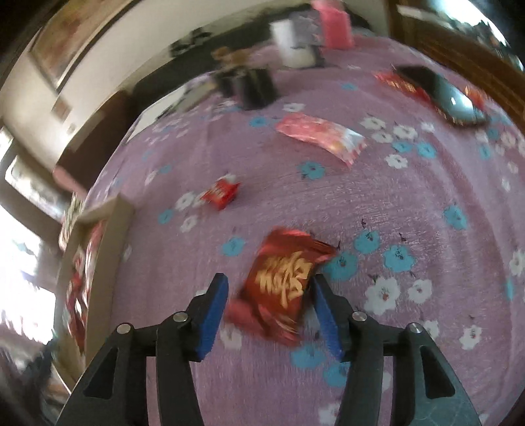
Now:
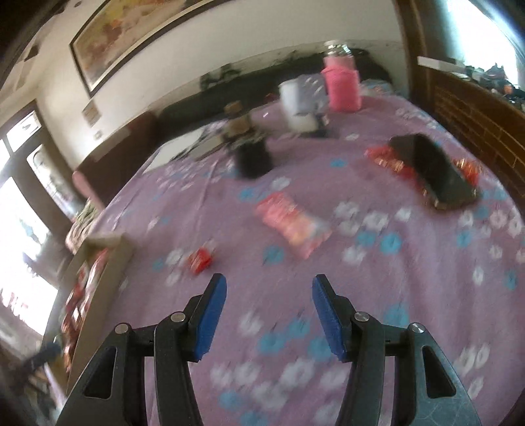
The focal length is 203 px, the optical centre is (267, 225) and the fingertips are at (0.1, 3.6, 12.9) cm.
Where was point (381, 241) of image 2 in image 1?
[417, 147]
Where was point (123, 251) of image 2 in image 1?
[121, 215]
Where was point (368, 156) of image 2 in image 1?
[378, 80]
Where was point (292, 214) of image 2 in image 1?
[322, 127]
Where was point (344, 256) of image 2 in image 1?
[388, 162]
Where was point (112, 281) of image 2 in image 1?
[113, 252]
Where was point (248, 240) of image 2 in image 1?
[275, 162]
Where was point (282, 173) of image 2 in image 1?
[291, 100]
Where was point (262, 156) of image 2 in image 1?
[268, 84]
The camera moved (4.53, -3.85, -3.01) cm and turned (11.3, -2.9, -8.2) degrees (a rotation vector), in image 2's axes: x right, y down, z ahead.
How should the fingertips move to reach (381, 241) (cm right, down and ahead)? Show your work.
Same point in image 1: (417, 147)
Lens distortion: too large to triangulate
Depth by eye: about 17.5 cm
Right of the camera: about 11.1 cm
Down from the camera: about 1.5 cm
From the fingertips = (right, down, depth) - fingertips = (11.1, 1.5, 17.5) - (0.1, 3.6, 12.9) = (11.0, -2.1, 4.6) cm
Would the fingertips close on that exact spot? no
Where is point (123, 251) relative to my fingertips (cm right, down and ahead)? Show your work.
Same point in image 1: (121, 215)
Lens distortion: too large to triangulate
Depth by eye: about 25.8 cm
Right of the camera: about -22.7 cm
Down from the camera: about 4.1 cm
From the fingertips = (right, down, depth) - fingertips = (-22.7, 4.1, 25.8) - (0.1, 3.6, 12.9) = (-22.8, 0.5, 12.9) cm
Would the fingertips close on that exact spot? no
